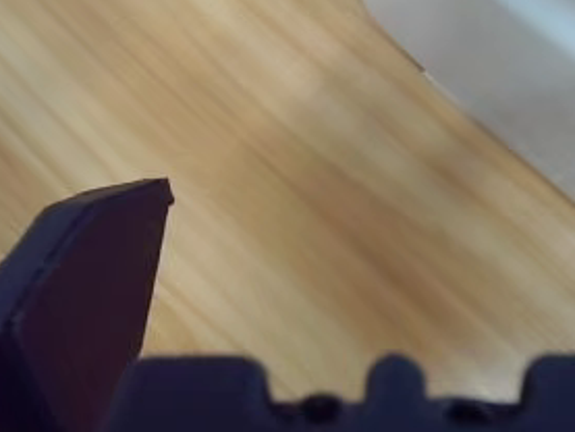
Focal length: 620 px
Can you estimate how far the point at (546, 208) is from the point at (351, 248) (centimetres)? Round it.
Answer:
Somewhere around 10 centimetres.
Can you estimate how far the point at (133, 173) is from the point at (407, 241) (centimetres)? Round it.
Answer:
Somewhere around 15 centimetres.
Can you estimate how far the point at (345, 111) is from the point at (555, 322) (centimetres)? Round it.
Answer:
Somewhere around 16 centimetres.
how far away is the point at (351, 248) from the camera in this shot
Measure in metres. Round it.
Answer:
Roughly 0.32 metres.
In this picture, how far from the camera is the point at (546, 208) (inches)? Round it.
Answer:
About 12 inches.
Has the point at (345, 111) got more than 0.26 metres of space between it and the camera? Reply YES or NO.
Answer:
YES
